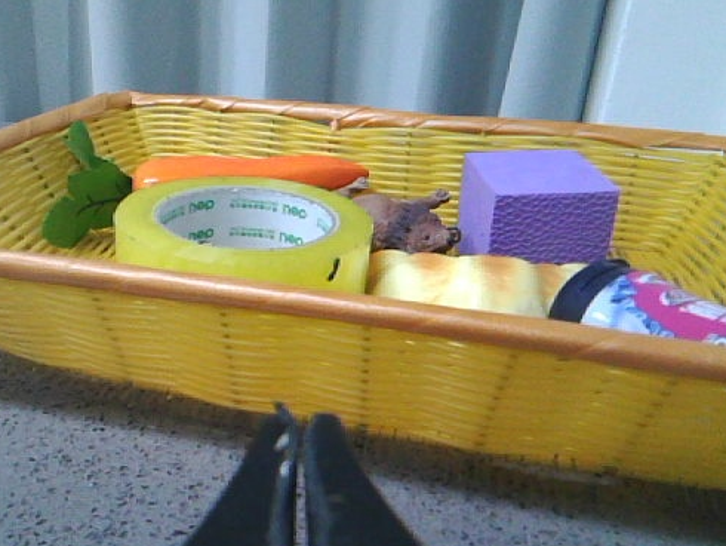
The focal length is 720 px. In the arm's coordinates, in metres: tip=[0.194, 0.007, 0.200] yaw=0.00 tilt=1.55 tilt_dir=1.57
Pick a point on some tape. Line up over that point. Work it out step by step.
Tape: pixel (245, 232)
Spot straight below the gripper: below the picture
Gap right in the picture ≈ -0.023 m
Gap up in the picture ≈ 0.244 m
Picture right, in the arm's axes = (cos(yaw), sin(yaw)) = (cos(0.00), sin(0.00)) = (1.000, 0.000)
Picture up, in the arm's axes = (-sin(yaw), cos(yaw)) = (0.000, 1.000)
Move = gap right × picture right + gap up × picture up = -0.023 × (1.000, 0.000) + 0.244 × (0.000, 1.000) = (-0.023, 0.244) m
New position = tip + move = (0.194, 0.007) + (-0.023, 0.244) = (0.171, 0.251) m
Length of the move = √((-0.023)² + 0.244²) = 0.245 m
Lined up before moving (within 0.02 m)? 0.245 ≥ 0.02, so no
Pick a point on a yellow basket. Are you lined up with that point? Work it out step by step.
Yellow basket: pixel (265, 330)
Spot straight below the gripper: below the picture
Gap right in the picture ≈ -0.009 m
Gap up in the picture ≈ 0.102 m
Picture right, in the arm's axes = (cos(yaw), sin(yaw)) = (cos(0.00), sin(0.00)) = (1.000, 0.000)
Picture up, in the arm's axes = (-sin(yaw), cos(yaw)) = (0.000, 1.000)
Move = gap right × picture right + gap up × picture up = -0.009 × (1.000, 0.000) + 0.102 × (0.000, 1.000) = (-0.009, 0.102) m
New position = tip + move = (0.194, 0.007) + (-0.009, 0.102) = (0.185, 0.109) m
Length of the move = √((-0.009)² + 0.102²) = 0.102 m
Lined up (within 0.02 m)? 0.102 ≥ 0.02, so no
